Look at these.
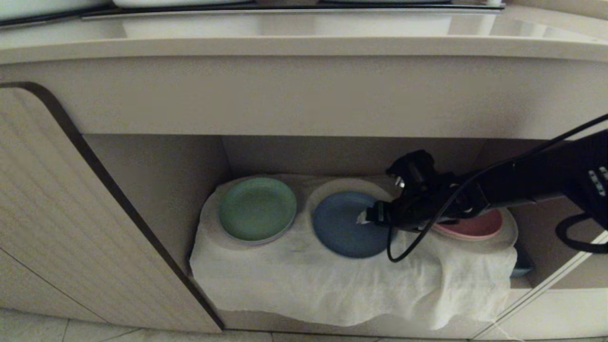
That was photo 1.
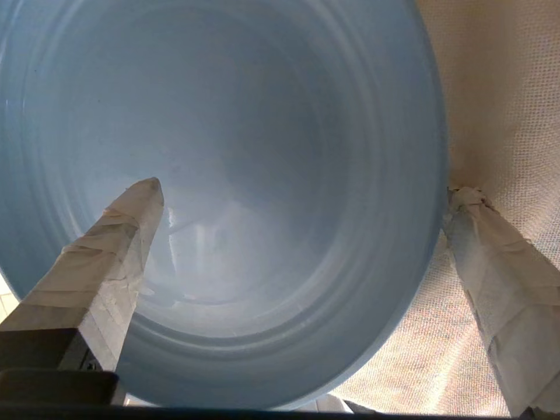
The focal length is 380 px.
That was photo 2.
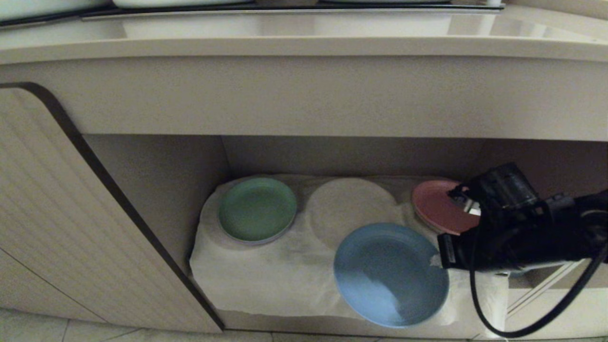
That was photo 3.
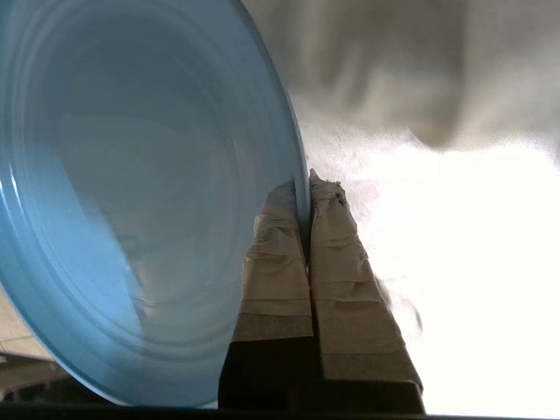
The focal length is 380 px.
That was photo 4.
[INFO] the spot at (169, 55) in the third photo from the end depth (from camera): 13.7 centimetres
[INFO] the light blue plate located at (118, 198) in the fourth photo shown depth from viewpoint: 18.6 centimetres
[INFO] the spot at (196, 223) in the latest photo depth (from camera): 17.5 centimetres
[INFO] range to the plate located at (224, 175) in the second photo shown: 14.5 centimetres
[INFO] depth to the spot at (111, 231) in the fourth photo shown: 19.3 centimetres
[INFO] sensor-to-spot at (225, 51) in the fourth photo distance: 14.1 centimetres
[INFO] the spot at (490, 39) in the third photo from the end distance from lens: 9.9 centimetres
